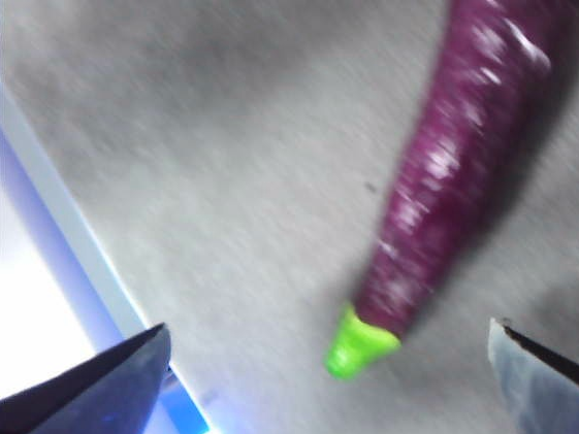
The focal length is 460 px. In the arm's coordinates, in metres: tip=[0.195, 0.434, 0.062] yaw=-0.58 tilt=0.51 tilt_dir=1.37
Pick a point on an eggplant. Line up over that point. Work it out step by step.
Eggplant: pixel (504, 45)
Going straight down, the gripper lands at: (353, 327)
Offset right in the picture ~ 0.049 m
Offset up in the picture ~ 0.084 m
Picture right, in the arm's axes = (cos(yaw), sin(yaw)) = (cos(-0.58), sin(-0.58)) = (0.836, -0.548)
Picture up, in the arm's axes = (-sin(yaw), cos(yaw)) = (0.548, 0.836)
Move = offset right * picture right + offset up * picture up = 0.049 * (0.836, -0.548) + 0.084 * (0.548, 0.836) = (0.087, 0.043) m
Goal = tip + move = (0.195, 0.434) + (0.087, 0.043) = (0.282, 0.477) m
Length of the move = sqrt(0.087**2 + 0.043**2) = 0.097 m
Lined up already (within 0.02 m)? 0.097 >= 0.02, so no
